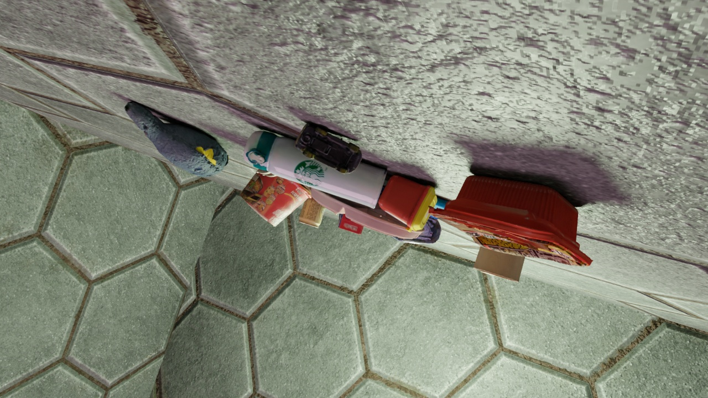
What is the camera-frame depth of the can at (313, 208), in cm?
132.0
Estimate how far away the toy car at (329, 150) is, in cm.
67.5
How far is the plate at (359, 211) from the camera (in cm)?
95.3
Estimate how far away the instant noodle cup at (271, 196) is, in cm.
113.8
